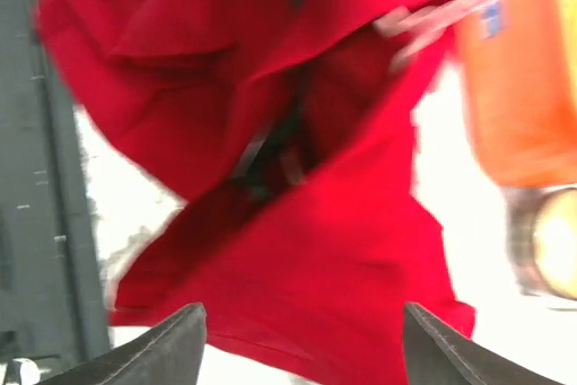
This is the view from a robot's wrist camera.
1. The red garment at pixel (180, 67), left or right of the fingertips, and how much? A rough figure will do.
Looks like 11cm left.
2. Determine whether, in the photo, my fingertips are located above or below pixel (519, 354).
In the photo, the fingertips are above pixel (519, 354).
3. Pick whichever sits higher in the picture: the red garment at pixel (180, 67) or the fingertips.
In the picture, the red garment at pixel (180, 67) appears higher than the fingertips.
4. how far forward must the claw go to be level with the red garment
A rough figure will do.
Something like 27cm.
